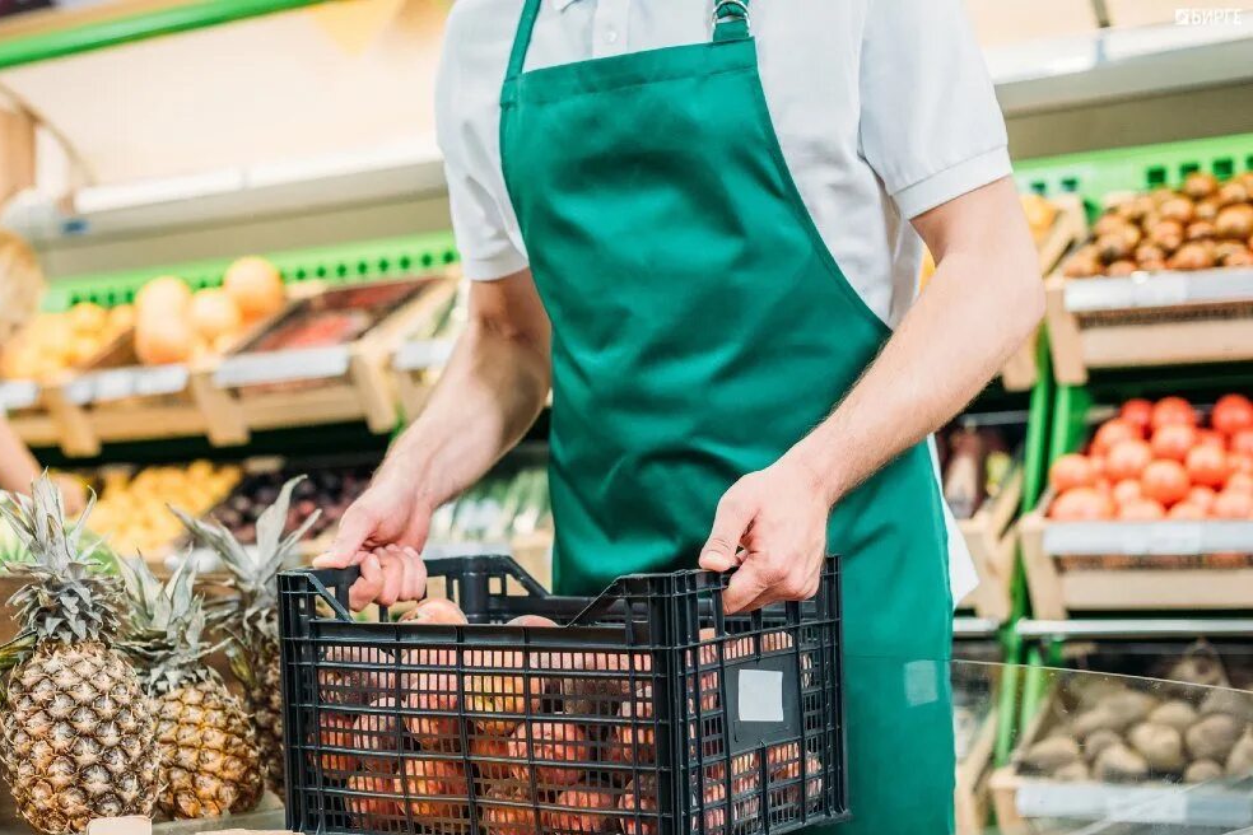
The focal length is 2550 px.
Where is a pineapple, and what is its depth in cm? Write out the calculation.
Location: (68, 681)
Endpoints: (40, 480), (89, 821)
Size in pixels = sqrt((89 - 40)^2 + (821 - 480)^2) = 345 px
Actual size ≈ 33.3 cm
Distance from the camera = focal length * actual size / size in pixels = 2550 * 33.3 / 345 = 246.1 cm
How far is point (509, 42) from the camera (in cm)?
268.5
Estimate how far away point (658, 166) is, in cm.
255.0
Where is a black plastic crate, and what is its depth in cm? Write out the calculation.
Location: (563, 712)
Endpoints: (288, 707), (842, 717)
Size in pixels = sqrt((842 - 288)^2 + (717 - 707)^2) = 554 px
Actual size ≈ 46.6 cm
Distance from the camera = focal length * actual size / size in pixels = 2550 * 46.6 / 554 = 214.5 cm
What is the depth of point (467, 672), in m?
2.14
